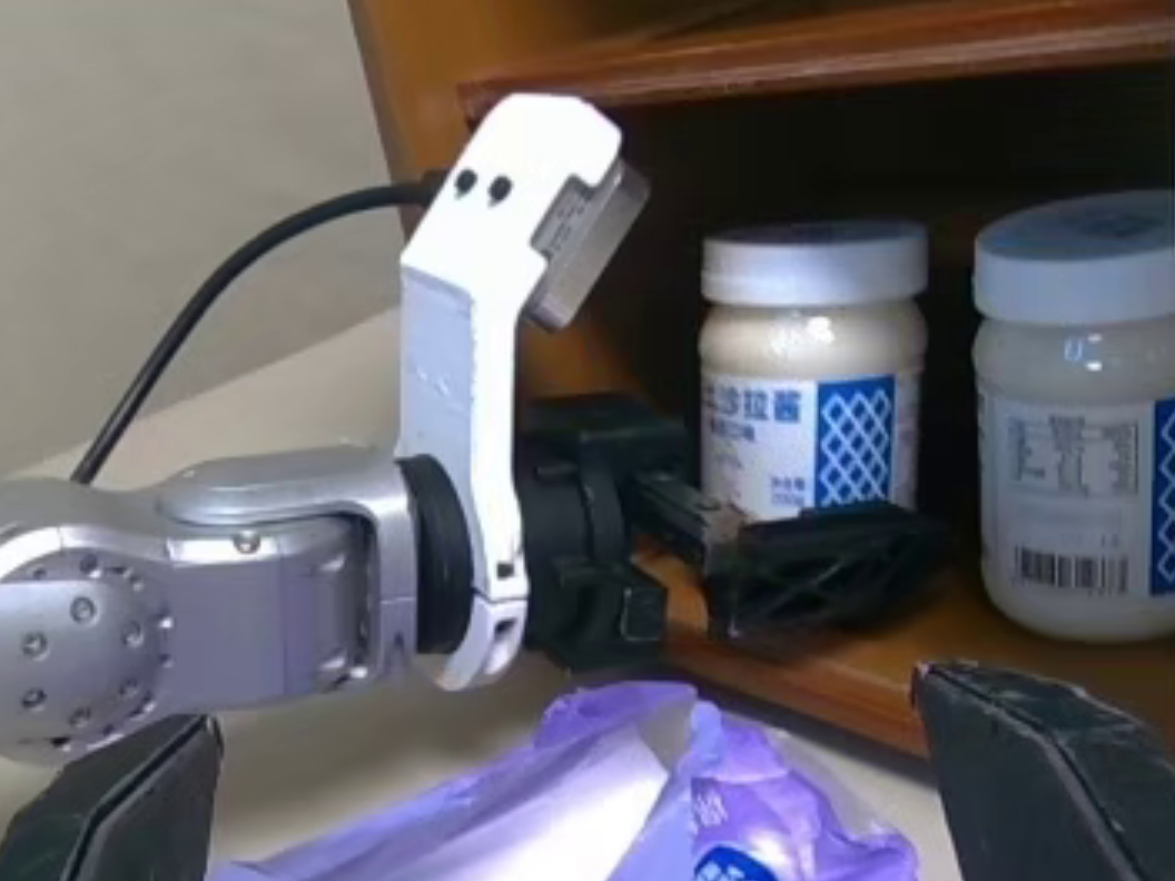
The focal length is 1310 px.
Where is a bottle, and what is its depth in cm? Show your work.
Position in the image: (1089, 348)
Edges: (1089, 198), (1089, 639)
Size in the image = 639 - 198 = 441 px
Actual size: about 10.2 cm
Depth = focal length * actual size / size in the image = 1310 * 10.2 / 441 = 30.3 cm
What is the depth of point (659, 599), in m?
0.300
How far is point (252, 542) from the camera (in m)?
0.268
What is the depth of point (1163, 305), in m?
0.274
